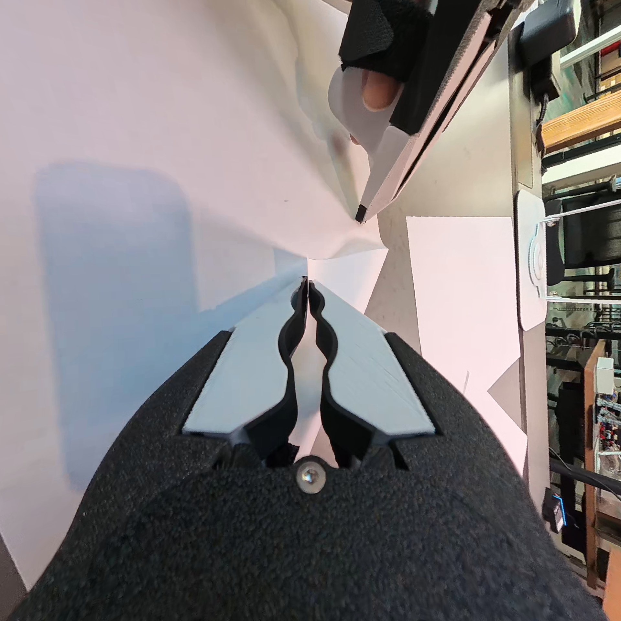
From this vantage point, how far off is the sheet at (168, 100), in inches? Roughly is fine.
4 in
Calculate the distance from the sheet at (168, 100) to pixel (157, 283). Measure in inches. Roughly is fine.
3 in
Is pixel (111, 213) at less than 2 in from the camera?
No
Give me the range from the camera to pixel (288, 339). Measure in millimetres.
100 mm
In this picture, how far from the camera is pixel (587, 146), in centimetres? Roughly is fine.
142 cm
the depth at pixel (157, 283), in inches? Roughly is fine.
4 in
